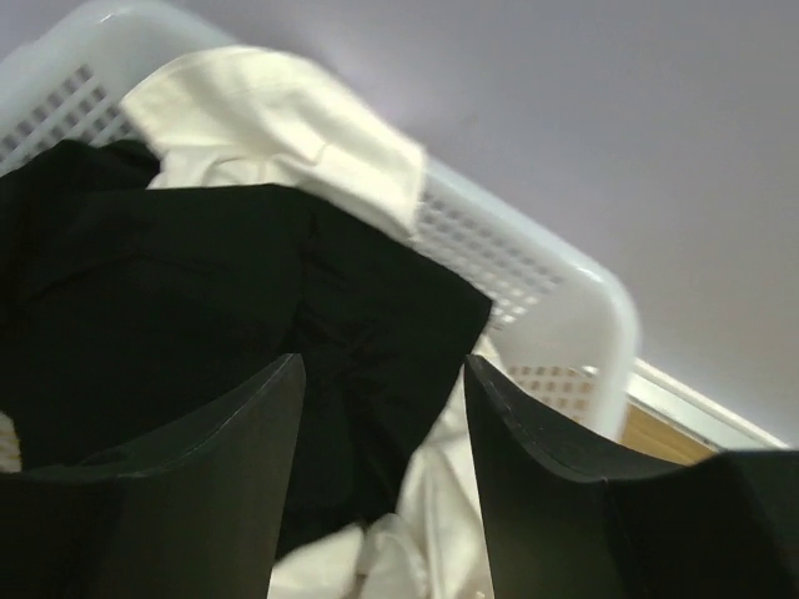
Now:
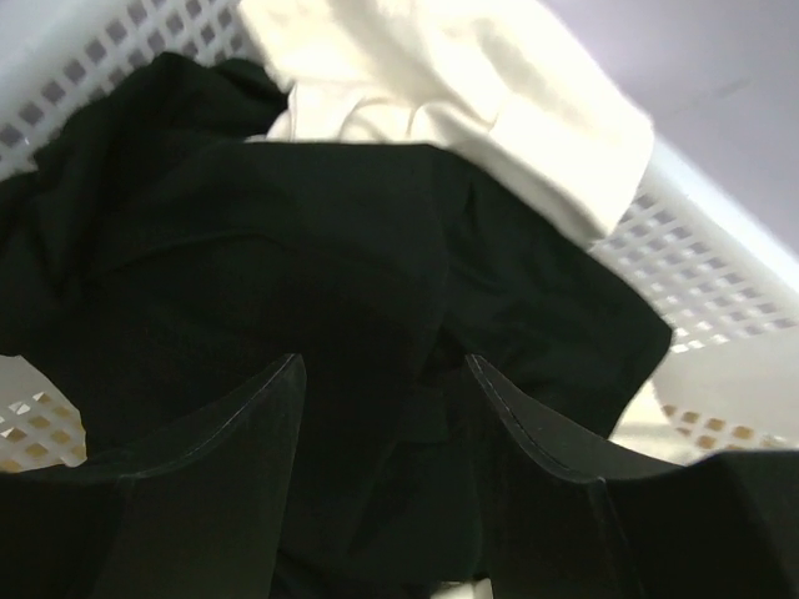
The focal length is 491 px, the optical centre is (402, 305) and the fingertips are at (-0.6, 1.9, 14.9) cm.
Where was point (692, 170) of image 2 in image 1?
[463, 179]
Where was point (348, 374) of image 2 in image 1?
[228, 354]
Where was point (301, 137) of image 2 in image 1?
[174, 186]
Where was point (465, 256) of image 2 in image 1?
[317, 263]
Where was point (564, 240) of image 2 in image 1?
[395, 243]
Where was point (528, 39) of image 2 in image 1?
[328, 104]
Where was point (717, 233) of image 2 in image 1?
[492, 220]
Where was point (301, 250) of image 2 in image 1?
[179, 263]
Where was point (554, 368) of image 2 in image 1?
[404, 343]
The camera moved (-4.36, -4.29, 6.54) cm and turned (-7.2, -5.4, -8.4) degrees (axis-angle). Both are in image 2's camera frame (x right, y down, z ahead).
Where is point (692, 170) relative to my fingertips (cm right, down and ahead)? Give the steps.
Same point in image 1: (463, 179)
Lens distortion: small
Corrected for the turn = (463, 179) rotated by (7.2, 5.4, 8.4) degrees = (538, 122)
Shift in x = 538 - 692 = -154 px
Pixels from centre = 538 - 402 = 136 px
Depth = (focal length * move right - pixels from centre * move ahead) / shift = (491 * (-4.36) - 136 * 6.54) / (-154) = (-2140.76 - 889.44) / (-154) = -3030.2 / (-154) = 19.7 cm
Right of the camera ~ 11.8 cm
Down from the camera ~ -5.5 cm
From the fingertips = (right, down, depth) - fingertips = (11.8, -5.5, 19.7) - (-0.6, 1.9, 14.9) = (12.4, -7.4, 4.8) cm
If I closed now, would that point be between the fingertips? no
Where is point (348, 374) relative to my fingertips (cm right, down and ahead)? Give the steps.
Same point in image 1: (228, 354)
Lens distortion: small
Corrected for the turn = (228, 354) rotated by (7.2, 5.4, 8.4) degrees = (278, 270)
Shift in y = 270 - 374 = -104 px
Pixels from centre = 270 - 305 = -35 px
Depth = (focal length * move down - pixels from centre * move ahead) / shift = (491 * (-4.29) - (-35) * 6.54) / (-104) = (-2106.39 - (-228.9)) / (-104) = -1877.49 / (-104) = 18.1 cm
Right of the camera = (x - centre x) * depth / focal length = (348 - 402) * 18.1 / 491 = -2.0 cm
Down from the camera = (y - centre y) * depth / focal length = (374 - 305) * 18.1 / 491 = 2.5 cm
From the fingertips = (right, down, depth) - fingertips = (-2.0, 2.5, 18.1) - (-0.6, 1.9, 14.9) = (-1.4, 0.6, 3.2) cm
If I closed now, would that point be between the fingertips? no
